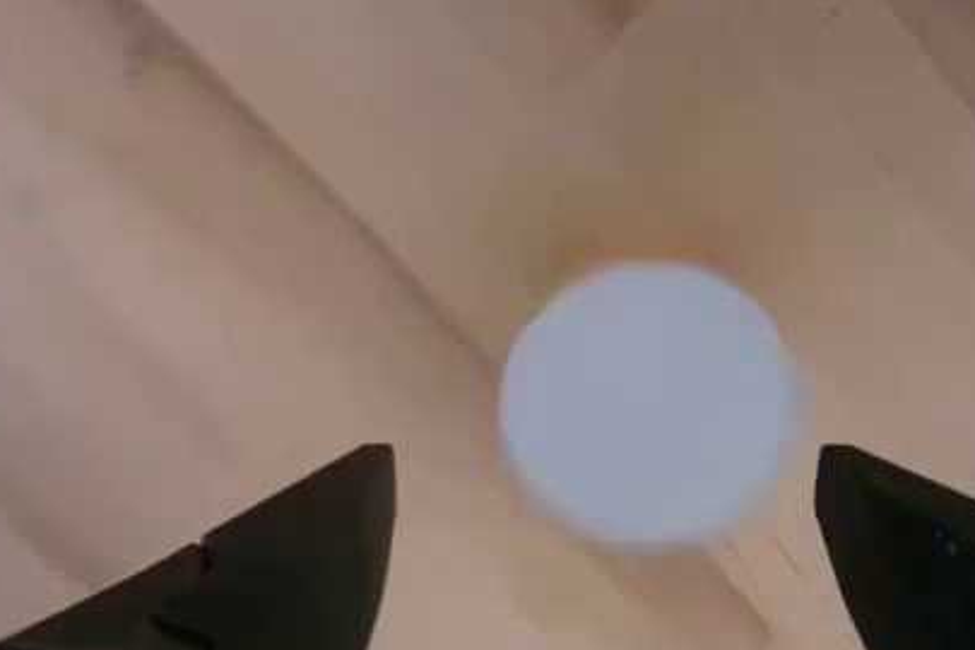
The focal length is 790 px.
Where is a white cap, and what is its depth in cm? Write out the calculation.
Location: (651, 403)
Opposite edges: (651, 263), (651, 545)
Span in the image = 545 - 263 = 282 px
Actual span ≈ 4.3 cm
Depth = focal length · actual span / span in the image = 790 · 4.3 / 282 = 12.0 cm
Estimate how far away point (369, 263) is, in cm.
18.7
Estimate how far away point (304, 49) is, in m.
0.175
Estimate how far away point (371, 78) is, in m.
0.175
